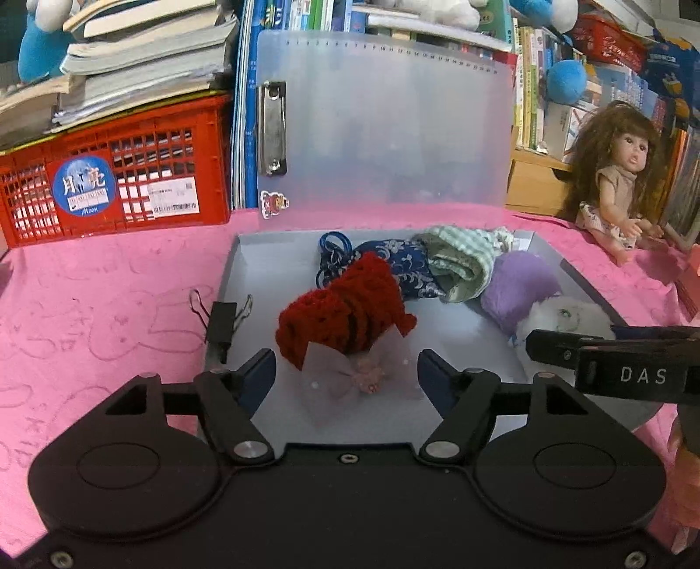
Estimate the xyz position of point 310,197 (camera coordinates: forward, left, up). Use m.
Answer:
(0.353, 0.042, 0.087)

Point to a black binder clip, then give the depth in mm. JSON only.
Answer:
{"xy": [220, 319], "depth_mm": 179}

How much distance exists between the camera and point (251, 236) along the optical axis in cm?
26.4

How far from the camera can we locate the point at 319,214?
361 mm

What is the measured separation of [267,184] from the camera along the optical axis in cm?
32.8

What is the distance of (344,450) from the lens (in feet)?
0.202

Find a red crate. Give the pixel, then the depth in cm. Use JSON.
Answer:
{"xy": [131, 174], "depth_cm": 29.8}

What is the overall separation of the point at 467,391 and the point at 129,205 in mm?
392

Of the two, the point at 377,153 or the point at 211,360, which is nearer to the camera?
the point at 211,360

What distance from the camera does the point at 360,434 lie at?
0.526 feet

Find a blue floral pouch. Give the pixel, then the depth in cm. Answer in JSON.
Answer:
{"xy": [406, 267], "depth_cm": 23.7}

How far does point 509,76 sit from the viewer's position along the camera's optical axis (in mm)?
333

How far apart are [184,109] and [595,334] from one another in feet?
1.323

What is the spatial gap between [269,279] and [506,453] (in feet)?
0.742

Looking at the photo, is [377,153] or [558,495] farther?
[377,153]

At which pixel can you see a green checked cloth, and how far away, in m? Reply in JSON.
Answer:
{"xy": [463, 258], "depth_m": 0.235}

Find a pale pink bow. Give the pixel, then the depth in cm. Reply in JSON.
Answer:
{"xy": [345, 381], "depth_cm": 17.6}

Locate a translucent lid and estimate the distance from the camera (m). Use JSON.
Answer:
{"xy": [385, 131], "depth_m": 0.347}

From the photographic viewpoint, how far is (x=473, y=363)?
0.205 m

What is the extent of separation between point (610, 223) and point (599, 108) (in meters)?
0.211

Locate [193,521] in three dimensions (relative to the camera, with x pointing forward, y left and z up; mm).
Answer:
(38, 26, -41)

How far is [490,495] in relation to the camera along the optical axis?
45 mm

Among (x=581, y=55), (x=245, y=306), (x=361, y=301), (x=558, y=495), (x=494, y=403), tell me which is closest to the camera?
(x=558, y=495)
